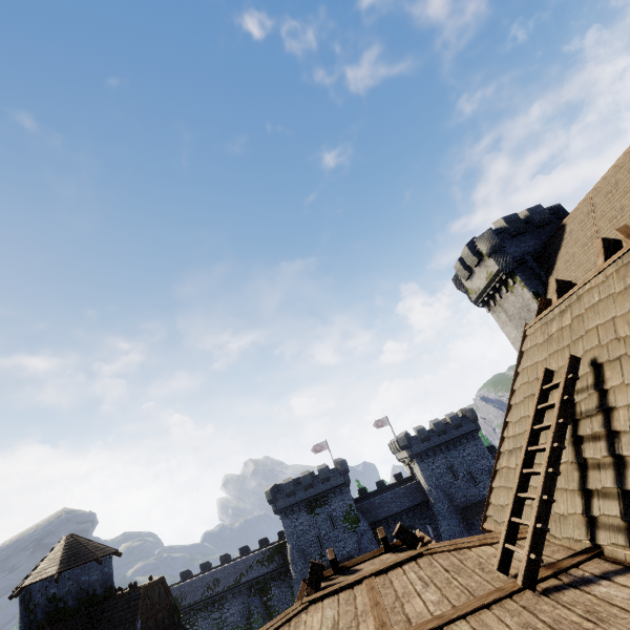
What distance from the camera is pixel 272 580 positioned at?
146 ft

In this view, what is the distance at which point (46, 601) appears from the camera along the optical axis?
2172 cm

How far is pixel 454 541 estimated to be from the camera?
6407 mm

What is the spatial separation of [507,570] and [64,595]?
30137 millimetres

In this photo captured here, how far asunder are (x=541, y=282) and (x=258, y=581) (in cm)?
4886

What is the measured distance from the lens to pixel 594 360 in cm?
478

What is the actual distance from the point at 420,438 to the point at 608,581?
47.4m

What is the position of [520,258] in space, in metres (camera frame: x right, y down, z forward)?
(15.74, -4.31, 26.08)

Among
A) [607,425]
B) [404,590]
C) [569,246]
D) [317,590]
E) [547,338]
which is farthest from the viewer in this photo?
[569,246]

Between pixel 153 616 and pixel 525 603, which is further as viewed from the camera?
pixel 153 616

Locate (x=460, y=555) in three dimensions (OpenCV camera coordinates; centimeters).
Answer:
(248, 412, 581)

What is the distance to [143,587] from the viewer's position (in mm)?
22814

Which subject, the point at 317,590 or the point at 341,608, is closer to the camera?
the point at 341,608

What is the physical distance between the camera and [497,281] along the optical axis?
1091 inches

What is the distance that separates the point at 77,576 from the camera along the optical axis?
22.8 meters

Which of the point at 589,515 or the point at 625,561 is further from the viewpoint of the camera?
the point at 589,515

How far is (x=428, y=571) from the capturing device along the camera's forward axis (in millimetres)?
5674

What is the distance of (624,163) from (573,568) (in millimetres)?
23337

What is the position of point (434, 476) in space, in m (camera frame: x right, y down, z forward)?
(16.10, 21.83, 45.96)

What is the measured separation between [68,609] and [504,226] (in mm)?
41233

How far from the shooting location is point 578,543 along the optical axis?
4517 mm

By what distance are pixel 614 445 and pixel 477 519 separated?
4949 centimetres

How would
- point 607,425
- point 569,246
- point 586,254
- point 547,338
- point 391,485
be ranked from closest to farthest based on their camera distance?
point 607,425 < point 547,338 < point 586,254 < point 569,246 < point 391,485
